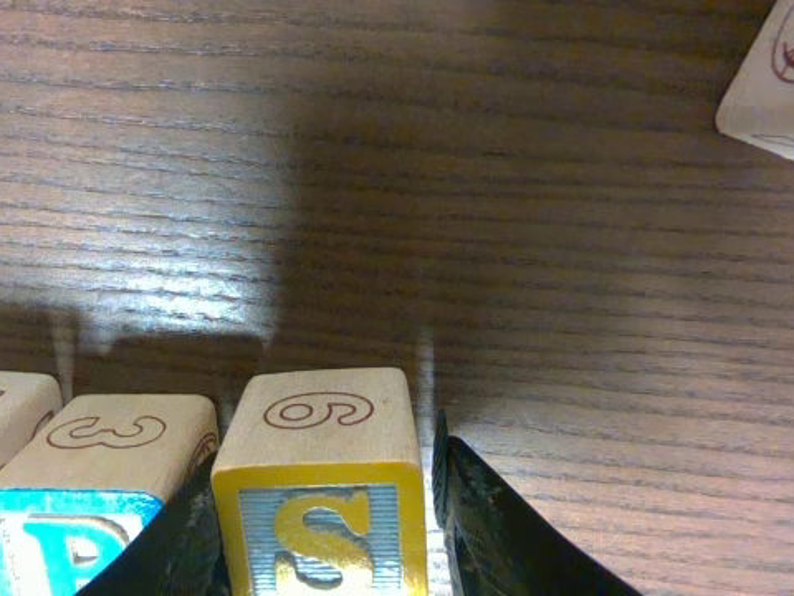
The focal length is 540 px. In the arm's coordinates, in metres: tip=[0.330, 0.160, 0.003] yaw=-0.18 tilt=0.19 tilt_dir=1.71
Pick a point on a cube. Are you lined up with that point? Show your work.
Cube: at (318, 474)
Going straight down, the gripper lands at: (321, 492)
Offset right in the picture ~ 0.000 m
Offset up in the picture ~ 0.014 m
Picture right, in the arm's axes = (cos(yaw), sin(yaw)) = (cos(-0.18), sin(-0.18)) = (0.984, -0.179)
Picture up, in the arm's axes = (-sin(yaw), cos(yaw)) = (0.179, 0.984)
Move = offset right * picture right + offset up * picture up = 0.000 * (0.984, -0.179) + 0.014 * (0.179, 0.984) = (0.003, 0.014) m
New position = tip + move = (0.330, 0.160) + (0.003, 0.014) = (0.333, 0.174) m
Distance to move = sqrt(0.003**2 + 0.014**2) = 0.014 m
Lined up (within 0.02 m)? 0.014 < 0.02, so yes
